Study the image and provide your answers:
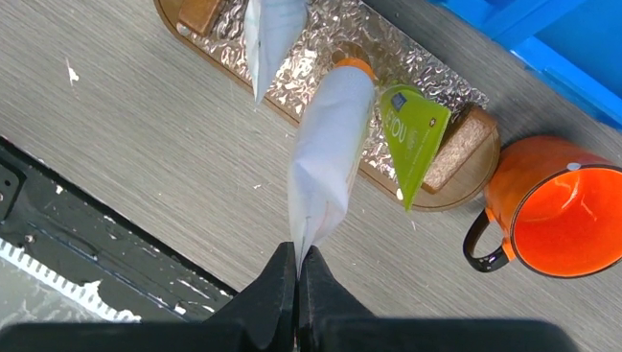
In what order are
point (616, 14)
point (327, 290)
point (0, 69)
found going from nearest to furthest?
1. point (327, 290)
2. point (616, 14)
3. point (0, 69)

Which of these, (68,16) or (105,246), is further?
(105,246)

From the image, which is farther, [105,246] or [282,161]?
[105,246]

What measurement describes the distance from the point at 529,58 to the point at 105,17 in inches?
12.83

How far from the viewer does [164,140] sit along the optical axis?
0.383 m

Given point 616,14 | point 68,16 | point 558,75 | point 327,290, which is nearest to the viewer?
point 327,290

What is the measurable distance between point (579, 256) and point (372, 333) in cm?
34.1

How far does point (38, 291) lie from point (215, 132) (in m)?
0.297

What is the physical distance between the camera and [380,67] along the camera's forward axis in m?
0.251

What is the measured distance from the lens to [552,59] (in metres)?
0.275

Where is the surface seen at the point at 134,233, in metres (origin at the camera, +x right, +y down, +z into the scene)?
(-0.183, 0.060, 0.424)

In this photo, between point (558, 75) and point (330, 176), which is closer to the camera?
point (330, 176)

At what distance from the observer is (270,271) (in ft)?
0.355

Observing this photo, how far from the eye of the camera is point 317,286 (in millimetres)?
97

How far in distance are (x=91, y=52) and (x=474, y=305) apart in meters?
0.432

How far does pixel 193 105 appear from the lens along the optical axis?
14.48 inches

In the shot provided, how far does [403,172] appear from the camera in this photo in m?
0.185

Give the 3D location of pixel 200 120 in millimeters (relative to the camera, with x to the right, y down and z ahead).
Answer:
(-98, -49, 372)

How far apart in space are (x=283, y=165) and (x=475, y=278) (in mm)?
218

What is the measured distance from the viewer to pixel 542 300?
40.5cm

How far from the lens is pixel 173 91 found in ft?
1.198

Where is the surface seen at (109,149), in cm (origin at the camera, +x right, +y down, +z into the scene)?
(-19.1, -2.5, 39.2)

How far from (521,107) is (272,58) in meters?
0.254
